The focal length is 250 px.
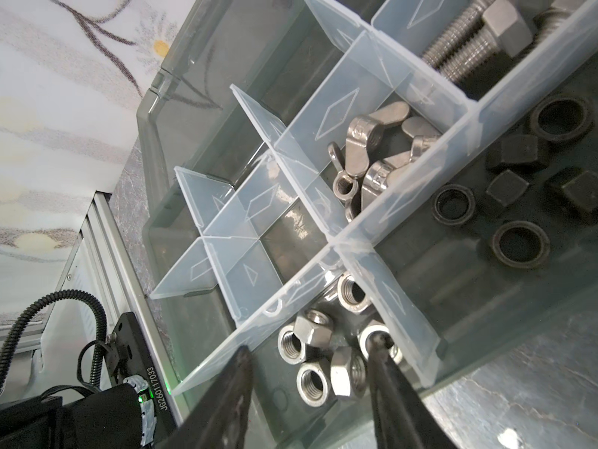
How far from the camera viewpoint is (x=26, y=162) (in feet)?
1.161

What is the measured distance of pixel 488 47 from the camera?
0.373ft

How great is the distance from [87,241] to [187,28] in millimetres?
341

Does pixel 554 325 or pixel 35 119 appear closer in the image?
pixel 554 325

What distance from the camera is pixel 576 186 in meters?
0.096

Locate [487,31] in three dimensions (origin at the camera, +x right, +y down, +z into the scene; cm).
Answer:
(8.8, -8.4, 11.2)

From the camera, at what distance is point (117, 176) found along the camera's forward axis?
1.414ft

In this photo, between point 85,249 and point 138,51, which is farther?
point 85,249

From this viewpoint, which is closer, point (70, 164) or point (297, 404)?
point (297, 404)

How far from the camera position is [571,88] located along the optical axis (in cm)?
11.2

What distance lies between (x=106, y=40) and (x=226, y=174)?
27.1 centimetres

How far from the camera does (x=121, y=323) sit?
1.033 feet

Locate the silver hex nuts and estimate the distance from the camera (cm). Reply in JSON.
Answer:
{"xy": [311, 382], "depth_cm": 16.8}

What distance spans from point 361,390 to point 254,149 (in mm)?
185

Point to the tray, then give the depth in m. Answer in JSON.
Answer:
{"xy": [152, 128], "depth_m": 0.343}

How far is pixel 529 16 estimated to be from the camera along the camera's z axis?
0.117m

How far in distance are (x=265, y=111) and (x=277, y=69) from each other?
1.11 inches

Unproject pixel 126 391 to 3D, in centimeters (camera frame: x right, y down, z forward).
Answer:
(-16.4, 14.8, 25.4)

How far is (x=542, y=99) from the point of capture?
0.118m
